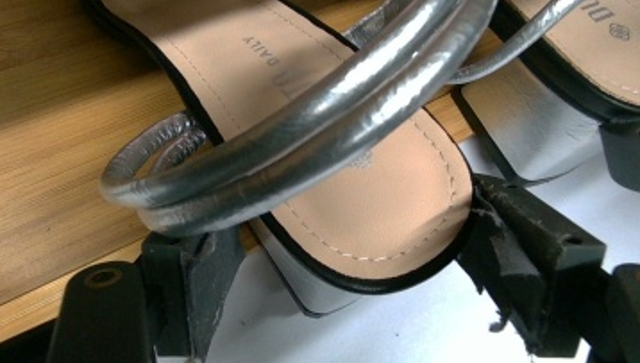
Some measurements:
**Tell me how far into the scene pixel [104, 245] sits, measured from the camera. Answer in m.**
0.130

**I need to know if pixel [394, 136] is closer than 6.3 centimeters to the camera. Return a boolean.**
false

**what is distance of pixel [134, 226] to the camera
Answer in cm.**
13.3

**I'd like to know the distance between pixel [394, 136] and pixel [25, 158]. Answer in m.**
0.131

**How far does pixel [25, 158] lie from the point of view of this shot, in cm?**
13.6

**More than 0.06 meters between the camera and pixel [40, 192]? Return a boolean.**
true

